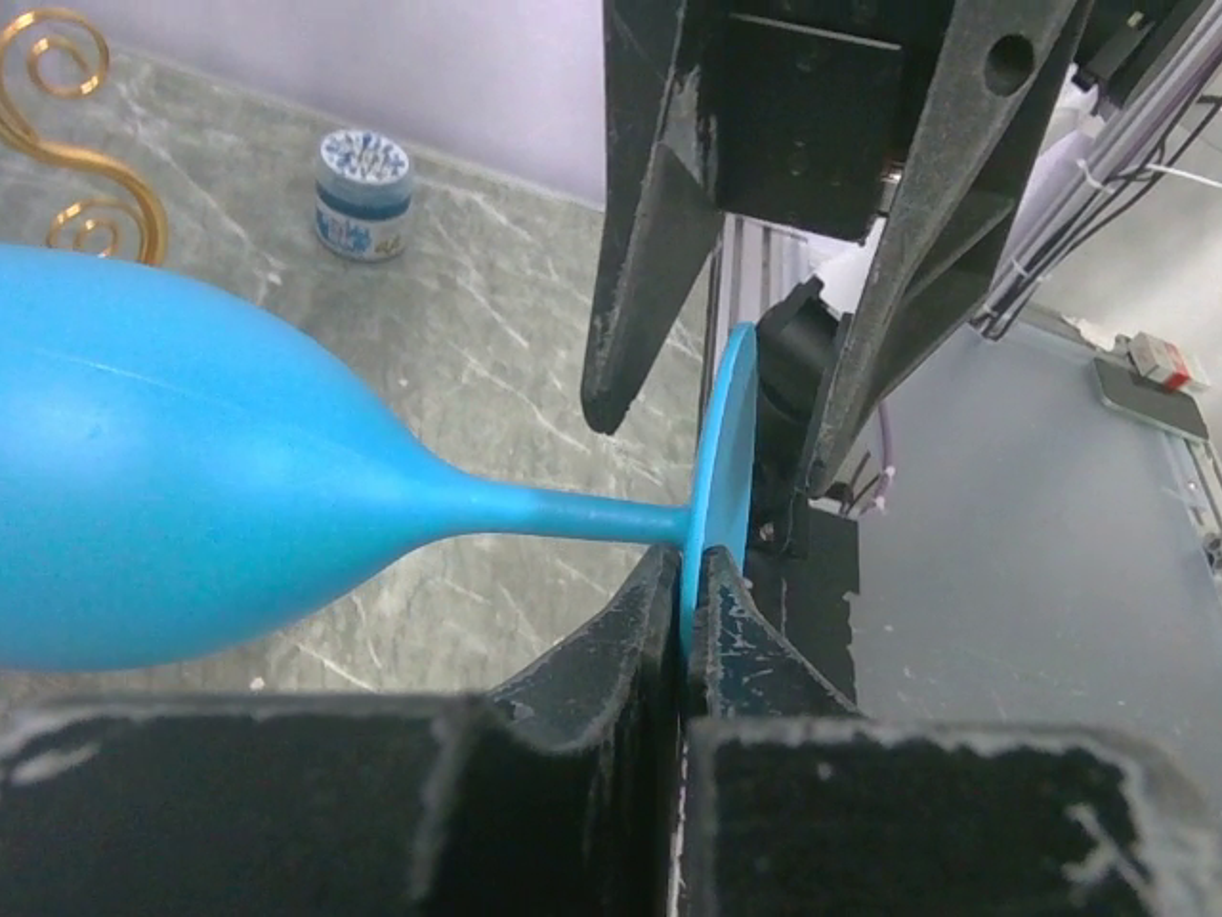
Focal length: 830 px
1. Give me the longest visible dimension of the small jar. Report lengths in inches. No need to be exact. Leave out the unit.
4
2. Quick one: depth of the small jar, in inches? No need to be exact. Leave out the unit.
23
